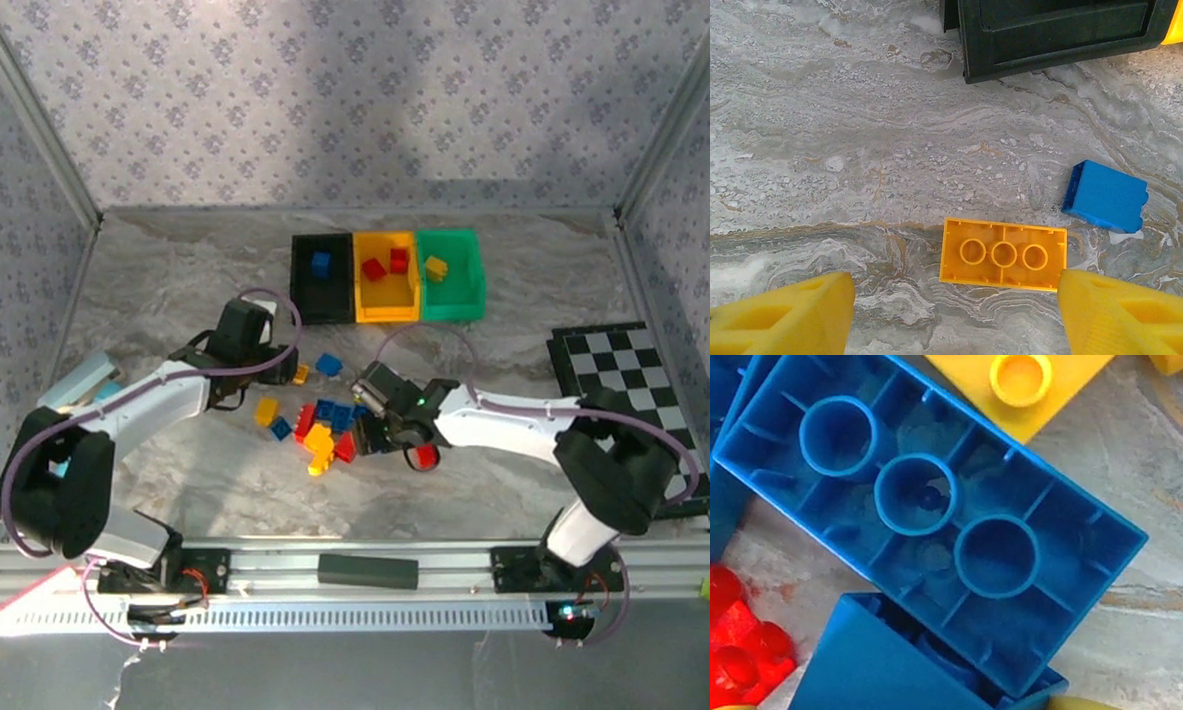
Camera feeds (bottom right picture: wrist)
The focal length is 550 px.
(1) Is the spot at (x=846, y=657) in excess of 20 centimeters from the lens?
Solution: No
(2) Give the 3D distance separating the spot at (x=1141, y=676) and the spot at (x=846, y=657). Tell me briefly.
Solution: Roughly 6.0 centimeters.
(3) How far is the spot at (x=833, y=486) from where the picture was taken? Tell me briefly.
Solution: That's 9.5 centimeters.
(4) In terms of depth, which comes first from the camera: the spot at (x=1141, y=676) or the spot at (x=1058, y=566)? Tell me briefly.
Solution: The spot at (x=1058, y=566) is closer to the camera.
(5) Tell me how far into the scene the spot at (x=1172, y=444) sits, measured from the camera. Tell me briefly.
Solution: I'd say 10.6 centimeters.
